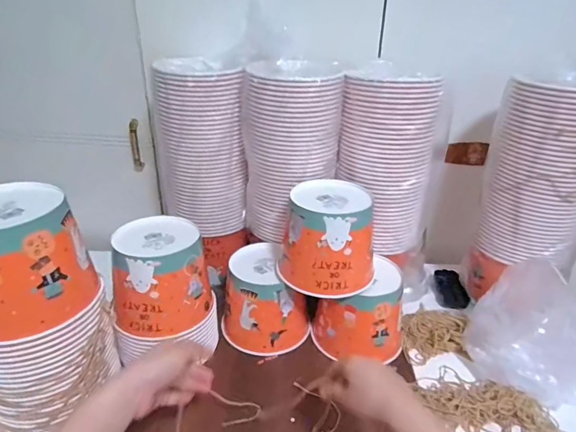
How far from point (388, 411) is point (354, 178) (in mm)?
403

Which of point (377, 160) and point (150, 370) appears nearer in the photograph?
point (150, 370)

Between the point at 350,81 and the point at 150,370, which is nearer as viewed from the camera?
the point at 150,370

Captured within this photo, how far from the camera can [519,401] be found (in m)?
0.59

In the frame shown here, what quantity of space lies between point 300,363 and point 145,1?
0.75 meters

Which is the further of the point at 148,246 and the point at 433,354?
the point at 433,354

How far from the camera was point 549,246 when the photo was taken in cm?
69.9

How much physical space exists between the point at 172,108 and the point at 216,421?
0.49m

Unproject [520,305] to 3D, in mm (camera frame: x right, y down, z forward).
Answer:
(370, 142, 654)

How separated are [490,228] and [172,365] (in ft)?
1.96

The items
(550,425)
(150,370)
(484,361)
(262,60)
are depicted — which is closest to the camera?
(150,370)

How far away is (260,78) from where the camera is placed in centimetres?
67.5

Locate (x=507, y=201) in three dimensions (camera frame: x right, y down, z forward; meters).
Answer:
(0.375, -0.025, 0.704)

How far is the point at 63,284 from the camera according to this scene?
0.48m

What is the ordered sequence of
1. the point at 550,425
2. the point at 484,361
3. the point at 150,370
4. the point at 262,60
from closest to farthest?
the point at 150,370, the point at 550,425, the point at 484,361, the point at 262,60

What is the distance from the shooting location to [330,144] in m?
0.71

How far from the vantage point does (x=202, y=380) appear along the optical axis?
0.49 meters

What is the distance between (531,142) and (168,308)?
619mm

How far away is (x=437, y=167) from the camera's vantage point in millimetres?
717

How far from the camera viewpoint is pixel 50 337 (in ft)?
1.58

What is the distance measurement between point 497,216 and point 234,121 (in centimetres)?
49.6

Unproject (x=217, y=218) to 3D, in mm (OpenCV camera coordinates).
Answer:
(-136, 6, 790)

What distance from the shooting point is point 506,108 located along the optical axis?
0.68 m
